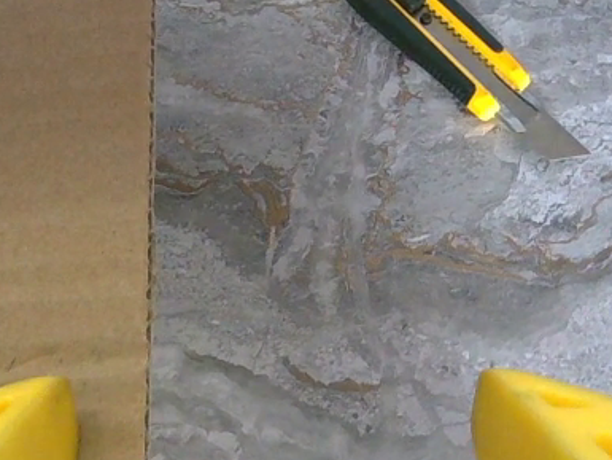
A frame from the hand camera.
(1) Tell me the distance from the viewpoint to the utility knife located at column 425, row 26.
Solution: Somewhere near 28.9 cm.
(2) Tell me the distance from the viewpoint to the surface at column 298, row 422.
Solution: Somewhere near 25.7 cm.
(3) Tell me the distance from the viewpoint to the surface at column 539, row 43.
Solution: Somewhere near 29.5 cm.
